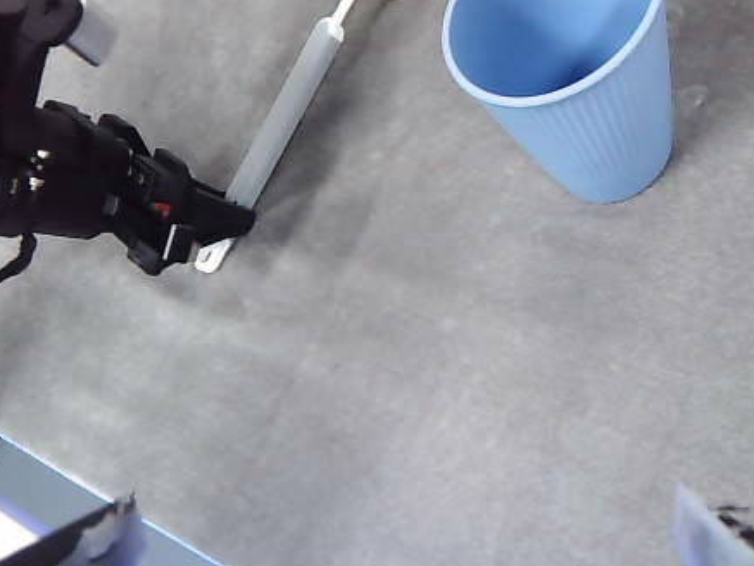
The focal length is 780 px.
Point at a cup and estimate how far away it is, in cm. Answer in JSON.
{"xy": [568, 69], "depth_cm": 36.2}
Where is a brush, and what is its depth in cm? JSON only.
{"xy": [283, 121], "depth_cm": 46.3}
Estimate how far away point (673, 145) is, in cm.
36.4
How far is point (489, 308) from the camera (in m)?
0.385
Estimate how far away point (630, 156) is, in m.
0.326
